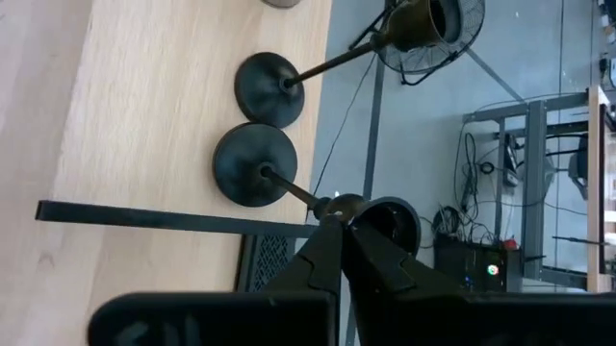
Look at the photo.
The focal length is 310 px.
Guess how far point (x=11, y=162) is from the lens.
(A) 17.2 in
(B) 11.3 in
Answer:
B
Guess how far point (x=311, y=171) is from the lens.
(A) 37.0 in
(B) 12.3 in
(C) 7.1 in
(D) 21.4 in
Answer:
B
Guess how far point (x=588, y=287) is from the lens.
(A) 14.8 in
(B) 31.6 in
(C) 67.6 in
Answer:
C
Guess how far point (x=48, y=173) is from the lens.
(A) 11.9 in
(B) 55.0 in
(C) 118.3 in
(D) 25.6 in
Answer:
A
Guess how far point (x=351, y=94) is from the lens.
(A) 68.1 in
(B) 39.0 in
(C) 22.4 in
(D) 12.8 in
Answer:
A
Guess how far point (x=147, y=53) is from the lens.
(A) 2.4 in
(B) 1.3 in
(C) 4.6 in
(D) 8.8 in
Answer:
D
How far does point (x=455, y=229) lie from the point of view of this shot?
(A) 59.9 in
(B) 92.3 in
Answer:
B
